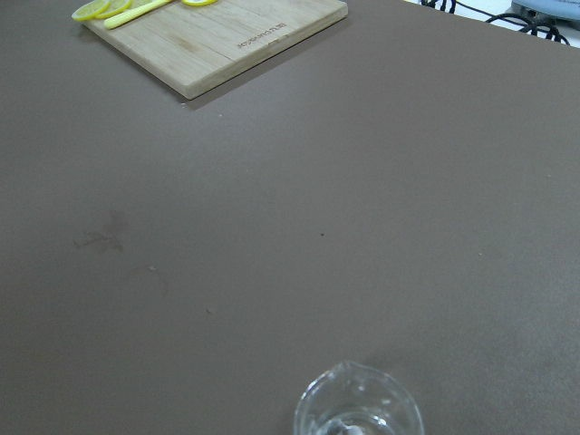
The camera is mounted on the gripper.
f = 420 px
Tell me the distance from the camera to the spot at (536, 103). Its depth is about 14.6 inches.
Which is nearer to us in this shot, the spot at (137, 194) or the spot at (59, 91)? The spot at (137, 194), it seems.
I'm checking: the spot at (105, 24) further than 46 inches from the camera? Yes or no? No
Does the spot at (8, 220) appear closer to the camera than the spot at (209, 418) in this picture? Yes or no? No
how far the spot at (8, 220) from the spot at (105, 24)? 12.8 inches or so.
